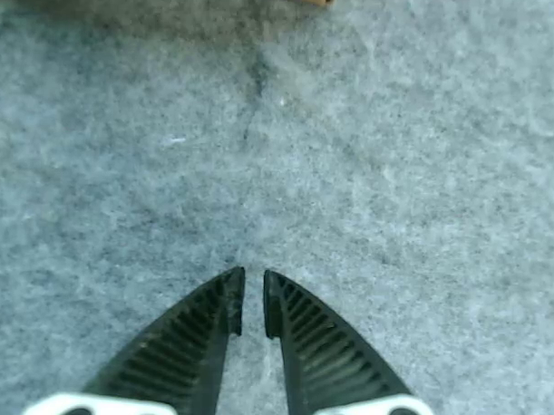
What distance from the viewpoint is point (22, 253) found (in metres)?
0.13

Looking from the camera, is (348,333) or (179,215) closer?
(348,333)

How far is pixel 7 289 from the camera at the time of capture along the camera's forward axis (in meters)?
0.13

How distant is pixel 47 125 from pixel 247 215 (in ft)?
0.24

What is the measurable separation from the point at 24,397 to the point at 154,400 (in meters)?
0.07

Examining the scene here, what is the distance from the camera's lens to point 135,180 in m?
0.14

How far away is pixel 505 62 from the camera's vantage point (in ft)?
0.49

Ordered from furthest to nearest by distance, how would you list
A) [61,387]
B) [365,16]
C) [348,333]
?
[365,16], [61,387], [348,333]

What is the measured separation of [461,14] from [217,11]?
3.51 inches

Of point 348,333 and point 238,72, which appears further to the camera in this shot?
point 238,72

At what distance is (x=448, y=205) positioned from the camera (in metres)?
0.14

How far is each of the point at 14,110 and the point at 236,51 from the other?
0.08 meters

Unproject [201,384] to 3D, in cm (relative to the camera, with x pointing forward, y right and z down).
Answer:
(8.4, -1.5, 3.6)

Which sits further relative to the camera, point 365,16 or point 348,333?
point 365,16

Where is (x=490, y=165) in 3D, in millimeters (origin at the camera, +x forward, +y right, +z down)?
(144, 75, -15)

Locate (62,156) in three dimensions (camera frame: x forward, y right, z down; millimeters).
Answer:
(135, -70, -17)

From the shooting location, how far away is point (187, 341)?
0.309ft

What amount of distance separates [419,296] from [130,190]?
0.337ft

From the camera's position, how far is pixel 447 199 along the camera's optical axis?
0.14 metres

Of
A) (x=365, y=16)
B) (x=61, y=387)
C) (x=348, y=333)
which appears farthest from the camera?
(x=365, y=16)

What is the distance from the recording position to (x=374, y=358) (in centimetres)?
8.8

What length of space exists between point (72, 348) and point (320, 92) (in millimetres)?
116

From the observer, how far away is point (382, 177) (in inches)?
5.55
